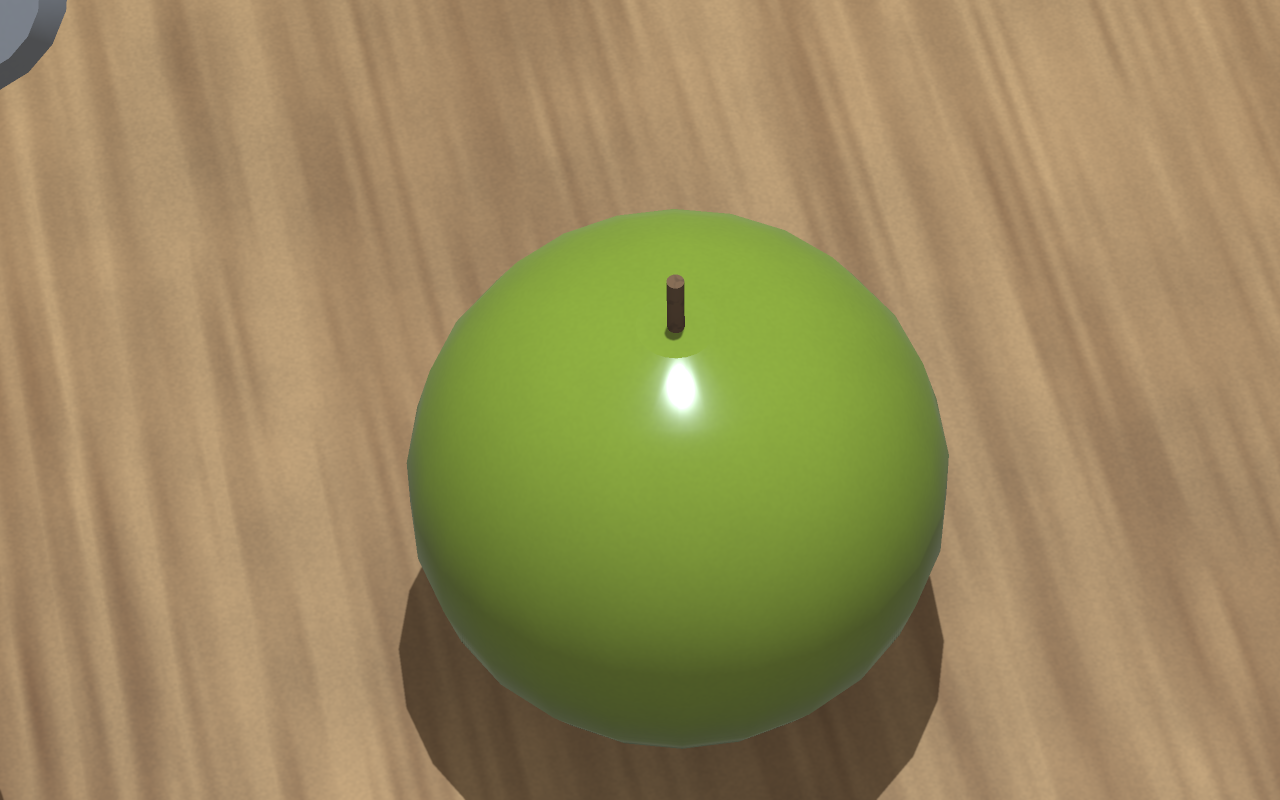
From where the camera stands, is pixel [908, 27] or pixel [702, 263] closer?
It looks like pixel [702, 263] is nearer.

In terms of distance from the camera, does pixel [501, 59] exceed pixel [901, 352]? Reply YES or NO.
YES

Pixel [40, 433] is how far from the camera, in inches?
Depth: 29.9 inches.

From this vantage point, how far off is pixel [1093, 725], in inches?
28.5 inches, roughly.

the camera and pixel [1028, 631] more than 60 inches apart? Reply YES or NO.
NO

